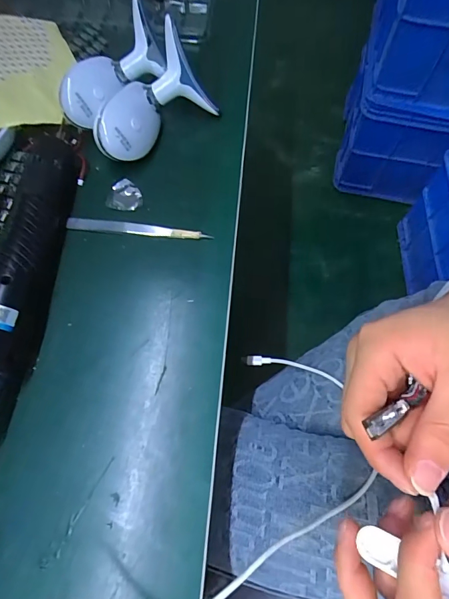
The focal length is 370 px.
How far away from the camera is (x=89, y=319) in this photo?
29.0 cm

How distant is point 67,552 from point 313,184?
1.224 meters

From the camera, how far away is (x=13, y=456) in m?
0.249

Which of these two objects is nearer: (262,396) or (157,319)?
(157,319)

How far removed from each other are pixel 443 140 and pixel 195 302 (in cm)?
97.9

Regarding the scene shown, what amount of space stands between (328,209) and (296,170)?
175mm

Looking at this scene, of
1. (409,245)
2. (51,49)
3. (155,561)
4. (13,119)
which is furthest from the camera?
(409,245)

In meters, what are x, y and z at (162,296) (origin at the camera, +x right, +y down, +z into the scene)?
(-0.050, -0.002, 0.299)

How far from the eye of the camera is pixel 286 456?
326 millimetres

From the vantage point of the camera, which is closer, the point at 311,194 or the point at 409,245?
the point at 409,245

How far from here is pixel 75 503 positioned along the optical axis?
9.48 inches

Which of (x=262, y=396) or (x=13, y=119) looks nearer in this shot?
(x=13, y=119)

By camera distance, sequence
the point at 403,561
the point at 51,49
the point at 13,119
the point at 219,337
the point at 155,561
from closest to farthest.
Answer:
the point at 403,561
the point at 155,561
the point at 219,337
the point at 13,119
the point at 51,49

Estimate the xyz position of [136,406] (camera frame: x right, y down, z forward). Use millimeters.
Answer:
(-62, 76, 265)

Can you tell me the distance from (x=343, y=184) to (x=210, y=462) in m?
1.158

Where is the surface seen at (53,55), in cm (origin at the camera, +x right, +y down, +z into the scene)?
(-16.6, -23.6, 36.2)

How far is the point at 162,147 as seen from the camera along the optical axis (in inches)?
13.73

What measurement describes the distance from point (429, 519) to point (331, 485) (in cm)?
14.1

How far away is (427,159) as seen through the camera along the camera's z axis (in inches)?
40.50

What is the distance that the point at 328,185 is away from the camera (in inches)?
49.52

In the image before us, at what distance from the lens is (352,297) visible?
3.816ft

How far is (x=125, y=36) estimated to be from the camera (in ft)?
1.318

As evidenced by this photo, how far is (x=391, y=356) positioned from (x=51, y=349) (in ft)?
0.757
